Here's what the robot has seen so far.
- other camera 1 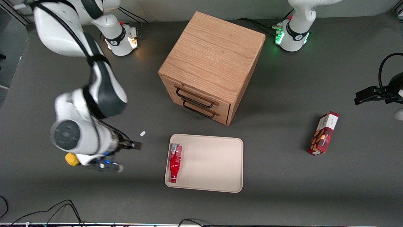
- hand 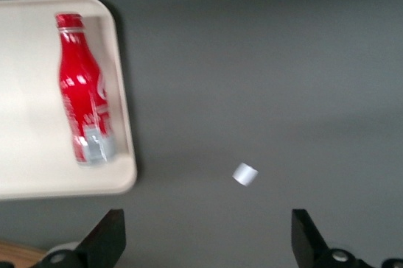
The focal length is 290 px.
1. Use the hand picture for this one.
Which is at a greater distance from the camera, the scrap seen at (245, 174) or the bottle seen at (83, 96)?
the scrap
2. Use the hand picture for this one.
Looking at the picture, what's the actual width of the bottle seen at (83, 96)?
4.9 cm
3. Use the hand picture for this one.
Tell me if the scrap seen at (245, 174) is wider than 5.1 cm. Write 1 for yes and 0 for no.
0
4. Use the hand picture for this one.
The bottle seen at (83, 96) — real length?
18.2 cm
